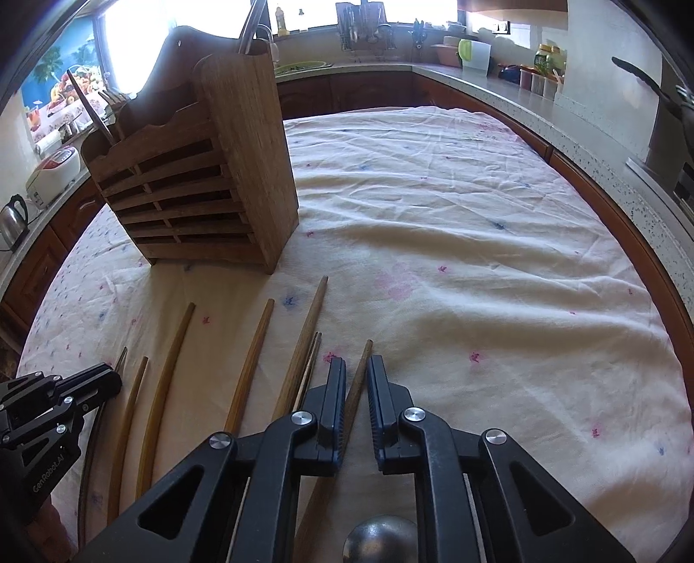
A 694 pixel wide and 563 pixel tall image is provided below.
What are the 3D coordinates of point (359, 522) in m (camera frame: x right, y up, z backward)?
(0.003, -0.094, -0.082)

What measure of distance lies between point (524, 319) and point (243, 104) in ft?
0.630

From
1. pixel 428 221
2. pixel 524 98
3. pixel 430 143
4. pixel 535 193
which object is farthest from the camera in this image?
pixel 524 98

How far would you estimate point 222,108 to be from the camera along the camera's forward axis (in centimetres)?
8.9

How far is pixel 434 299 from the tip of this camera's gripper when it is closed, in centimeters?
6.0

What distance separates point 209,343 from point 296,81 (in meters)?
1.199

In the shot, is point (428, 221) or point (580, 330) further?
point (428, 221)

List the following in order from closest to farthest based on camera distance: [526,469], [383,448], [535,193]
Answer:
[526,469] < [383,448] < [535,193]

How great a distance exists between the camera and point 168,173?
4.46 inches

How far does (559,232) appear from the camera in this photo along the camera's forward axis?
175 millimetres

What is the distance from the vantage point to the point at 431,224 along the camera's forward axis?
185 mm

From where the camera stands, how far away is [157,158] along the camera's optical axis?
10.5 cm

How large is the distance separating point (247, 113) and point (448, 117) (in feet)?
1.254

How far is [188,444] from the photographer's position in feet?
0.343

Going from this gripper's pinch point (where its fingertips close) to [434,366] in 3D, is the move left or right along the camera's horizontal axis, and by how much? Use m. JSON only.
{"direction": "right", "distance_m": 0.039}

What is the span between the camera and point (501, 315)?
5.33 inches

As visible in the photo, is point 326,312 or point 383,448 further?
point 326,312

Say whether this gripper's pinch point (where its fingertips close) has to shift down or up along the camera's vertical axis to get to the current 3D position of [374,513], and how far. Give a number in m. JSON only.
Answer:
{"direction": "down", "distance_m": 0.054}

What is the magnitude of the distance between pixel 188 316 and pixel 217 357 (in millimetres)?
41

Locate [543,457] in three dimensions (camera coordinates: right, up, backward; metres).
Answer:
(0.091, -0.077, -0.086)

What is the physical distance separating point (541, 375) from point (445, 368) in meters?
0.056

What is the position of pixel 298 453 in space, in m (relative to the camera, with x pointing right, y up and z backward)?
(-0.015, -0.043, -0.063)

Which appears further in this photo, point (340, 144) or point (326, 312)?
point (340, 144)

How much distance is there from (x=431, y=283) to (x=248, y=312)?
11.1 cm

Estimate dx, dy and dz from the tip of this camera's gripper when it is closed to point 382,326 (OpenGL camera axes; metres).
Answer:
(0.015, 0.021, -0.011)

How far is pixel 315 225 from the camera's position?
0.196 meters

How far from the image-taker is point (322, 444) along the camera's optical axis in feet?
0.222
